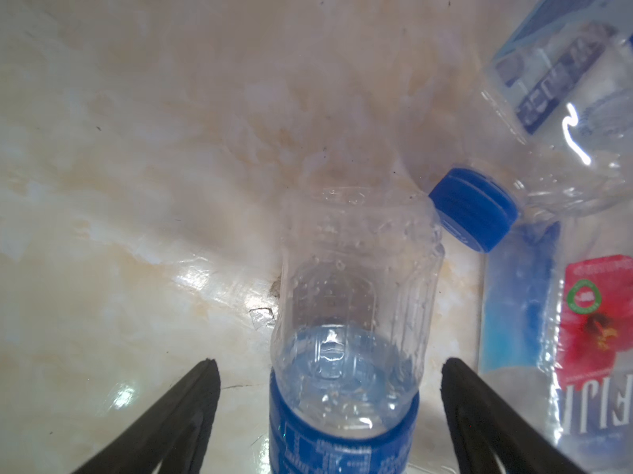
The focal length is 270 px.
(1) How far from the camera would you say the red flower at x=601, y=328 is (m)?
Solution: 0.099 meters
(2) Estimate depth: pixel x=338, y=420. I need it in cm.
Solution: 9.4 centimeters
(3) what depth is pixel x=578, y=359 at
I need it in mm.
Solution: 103 millimeters
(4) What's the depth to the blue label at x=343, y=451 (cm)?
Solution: 9.2 centimeters
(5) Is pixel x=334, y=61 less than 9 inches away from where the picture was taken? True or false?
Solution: true
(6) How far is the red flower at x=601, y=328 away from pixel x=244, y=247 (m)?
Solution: 0.153 meters
